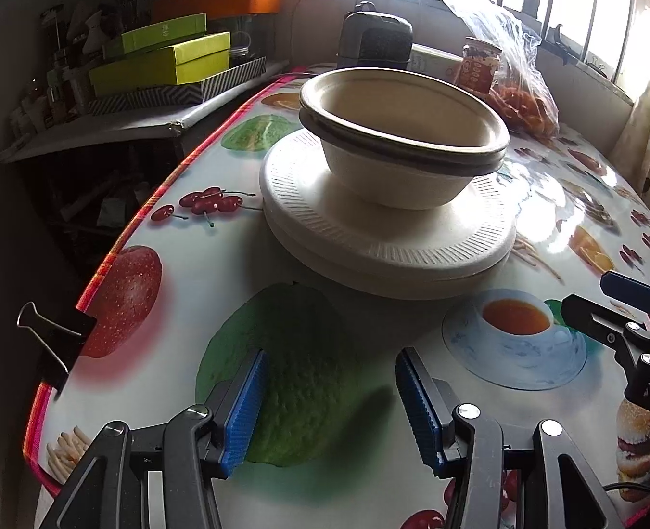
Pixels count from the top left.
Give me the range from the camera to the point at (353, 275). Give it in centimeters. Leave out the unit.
14.2

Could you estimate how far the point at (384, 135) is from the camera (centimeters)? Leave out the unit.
12.2

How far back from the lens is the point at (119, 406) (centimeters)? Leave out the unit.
10.4

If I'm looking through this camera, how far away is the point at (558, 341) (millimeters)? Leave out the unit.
136

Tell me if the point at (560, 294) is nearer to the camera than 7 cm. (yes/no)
No.

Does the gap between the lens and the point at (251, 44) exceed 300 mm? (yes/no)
Yes.

